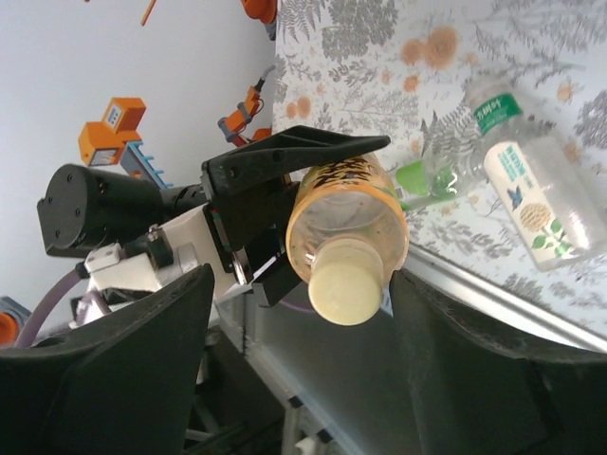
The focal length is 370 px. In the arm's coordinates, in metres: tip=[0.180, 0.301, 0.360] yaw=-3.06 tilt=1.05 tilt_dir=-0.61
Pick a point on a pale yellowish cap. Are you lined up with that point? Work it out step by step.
Pale yellowish cap: at (346, 281)
Where the gripper would land, going straight down: (323, 267)
Offset right in the picture ≈ 0.013 m
Offset up in the picture ≈ -0.001 m
Picture right, in the arm's axes = (cos(yaw), sin(yaw)) = (cos(-3.06), sin(-3.06)) = (-0.997, -0.082)
Picture up, in the arm's axes = (-sin(yaw), cos(yaw)) = (0.082, -0.997)
Move = offset right · picture right + offset up · picture up = 0.013 · (-0.997, -0.082) + (-0.001) · (0.082, -0.997) = (-0.013, 0.000) m
Target = tip + move = (0.180, 0.301) + (-0.013, 0.000) = (0.167, 0.301) m
Length of the move = √((-0.013)² + 0.000²) = 0.013 m
Lined up (within 0.02 m)? 0.013 < 0.02, so yes
